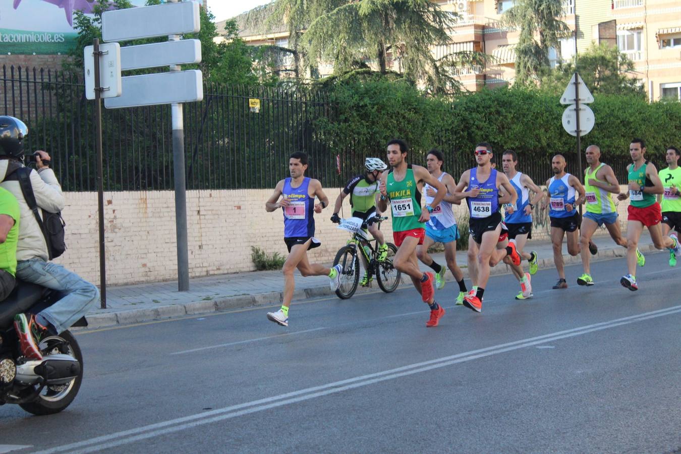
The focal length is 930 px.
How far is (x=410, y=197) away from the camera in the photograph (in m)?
10.2

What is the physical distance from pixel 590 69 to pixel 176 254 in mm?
35575

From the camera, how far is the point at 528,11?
166ft

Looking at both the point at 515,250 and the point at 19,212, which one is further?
the point at 515,250

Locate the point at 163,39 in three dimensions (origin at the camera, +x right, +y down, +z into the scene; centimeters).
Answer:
(-490, -518, 2566)

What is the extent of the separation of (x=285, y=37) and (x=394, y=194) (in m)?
51.1

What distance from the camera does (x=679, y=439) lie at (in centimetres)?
522

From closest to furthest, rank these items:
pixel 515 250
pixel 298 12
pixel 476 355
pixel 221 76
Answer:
pixel 476 355 < pixel 515 250 < pixel 221 76 < pixel 298 12

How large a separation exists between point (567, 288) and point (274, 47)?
27605mm

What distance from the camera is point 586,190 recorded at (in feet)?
44.7

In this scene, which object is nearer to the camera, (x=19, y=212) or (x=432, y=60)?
(x=19, y=212)

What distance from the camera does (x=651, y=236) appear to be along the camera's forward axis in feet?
45.5

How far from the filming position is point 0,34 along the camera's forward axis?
23734 mm

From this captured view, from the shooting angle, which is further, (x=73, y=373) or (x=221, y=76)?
(x=221, y=76)

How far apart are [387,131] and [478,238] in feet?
26.8

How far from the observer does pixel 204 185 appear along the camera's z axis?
53.9 feet

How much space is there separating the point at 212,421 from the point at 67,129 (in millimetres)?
9540

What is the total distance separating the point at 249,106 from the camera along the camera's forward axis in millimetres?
16891

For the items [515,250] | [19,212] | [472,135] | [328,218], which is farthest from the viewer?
[472,135]

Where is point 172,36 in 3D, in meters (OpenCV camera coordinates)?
(-2.46, -2.80, 13.62)

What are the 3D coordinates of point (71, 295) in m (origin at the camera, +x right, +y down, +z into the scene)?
(-1.78, 0.45, 6.14)

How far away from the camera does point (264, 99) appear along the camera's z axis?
17203mm

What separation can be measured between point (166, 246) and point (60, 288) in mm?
9641
